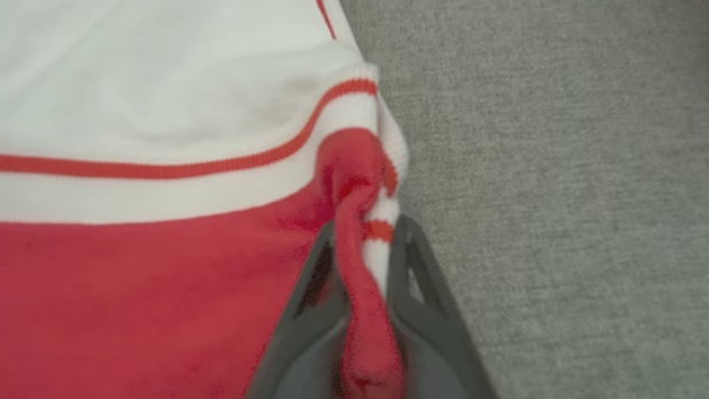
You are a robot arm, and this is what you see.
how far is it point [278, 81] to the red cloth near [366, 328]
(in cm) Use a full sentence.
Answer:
The straight-line distance between point [278, 81] and the red cloth near [366, 328] is 7.0 centimeters.
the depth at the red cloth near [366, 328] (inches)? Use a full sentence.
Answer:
Measured from the camera, the red cloth near [366, 328] is 3.2 inches away.
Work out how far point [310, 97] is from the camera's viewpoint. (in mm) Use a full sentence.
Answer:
The estimated depth of point [310, 97] from the camera is 126 millimeters.
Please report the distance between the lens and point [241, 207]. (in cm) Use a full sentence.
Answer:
The distance between the lens and point [241, 207] is 12.0 centimeters.
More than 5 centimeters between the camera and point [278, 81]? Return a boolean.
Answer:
true
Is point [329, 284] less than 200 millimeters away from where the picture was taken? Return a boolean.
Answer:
true
